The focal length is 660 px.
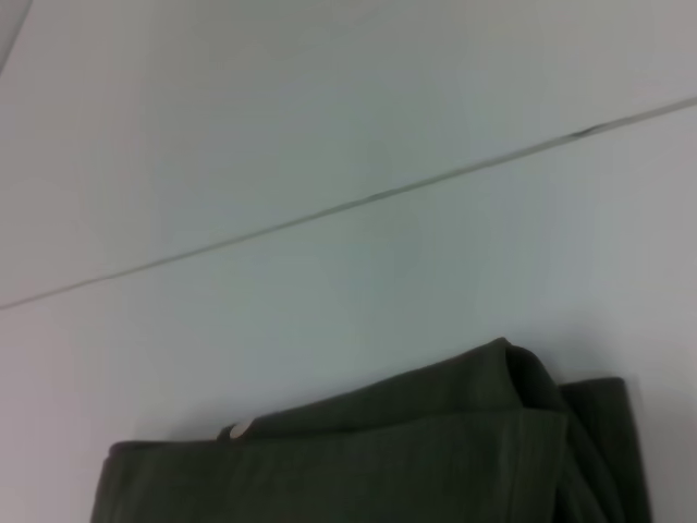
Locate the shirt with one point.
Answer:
(436, 457)

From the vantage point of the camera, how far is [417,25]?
41.0 cm

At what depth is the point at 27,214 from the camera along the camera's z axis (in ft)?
2.00

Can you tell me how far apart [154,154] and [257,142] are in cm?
12.1

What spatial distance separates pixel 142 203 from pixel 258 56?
0.14 metres

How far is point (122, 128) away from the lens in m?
0.58

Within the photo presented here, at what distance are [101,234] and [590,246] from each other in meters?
0.38

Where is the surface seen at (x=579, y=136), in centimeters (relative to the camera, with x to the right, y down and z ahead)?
(10.2, -5.7, 30.3)

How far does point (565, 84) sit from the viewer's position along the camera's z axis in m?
0.32

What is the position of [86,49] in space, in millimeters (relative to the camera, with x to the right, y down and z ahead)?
(-291, -231, 722)

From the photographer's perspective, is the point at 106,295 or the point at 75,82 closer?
the point at 106,295

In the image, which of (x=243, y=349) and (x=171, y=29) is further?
(x=171, y=29)

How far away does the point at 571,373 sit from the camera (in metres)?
0.25

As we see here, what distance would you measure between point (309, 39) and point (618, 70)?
9.36 inches

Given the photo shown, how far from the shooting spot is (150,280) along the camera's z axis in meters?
0.45

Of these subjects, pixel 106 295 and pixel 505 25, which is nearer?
pixel 505 25

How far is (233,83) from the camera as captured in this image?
1.672 ft

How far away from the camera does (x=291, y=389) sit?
13.01 inches
